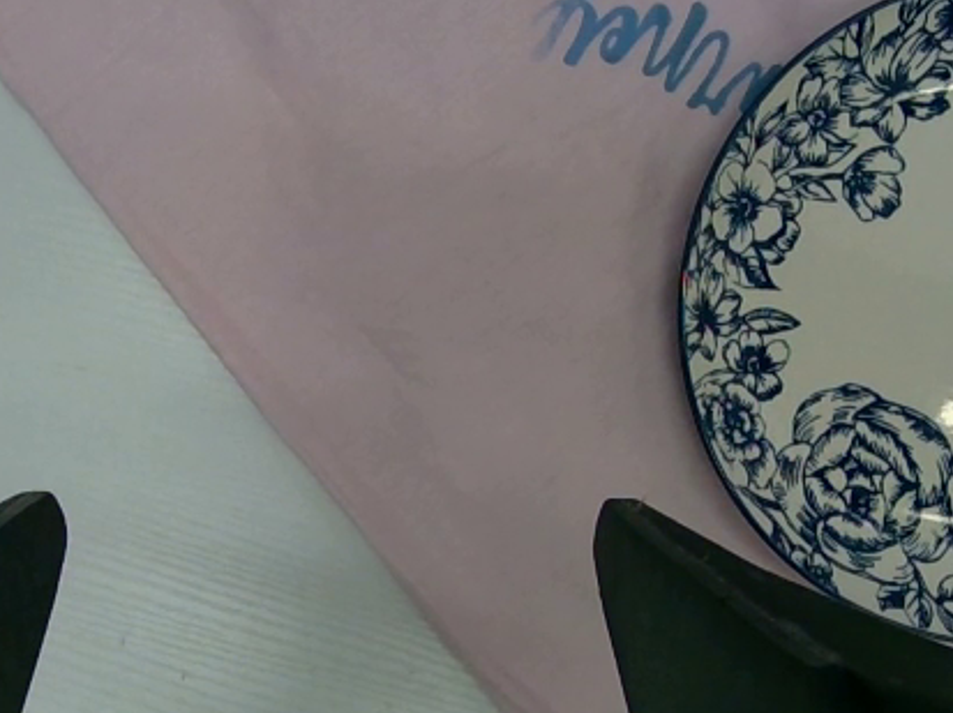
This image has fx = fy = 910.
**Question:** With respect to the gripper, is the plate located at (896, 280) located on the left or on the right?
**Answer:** right

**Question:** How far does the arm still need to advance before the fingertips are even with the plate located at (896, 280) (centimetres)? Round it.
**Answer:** 15

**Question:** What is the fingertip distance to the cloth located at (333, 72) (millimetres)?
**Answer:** 204

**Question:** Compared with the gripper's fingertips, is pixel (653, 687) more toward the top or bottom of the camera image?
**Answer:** bottom

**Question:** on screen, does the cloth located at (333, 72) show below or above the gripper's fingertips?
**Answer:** above

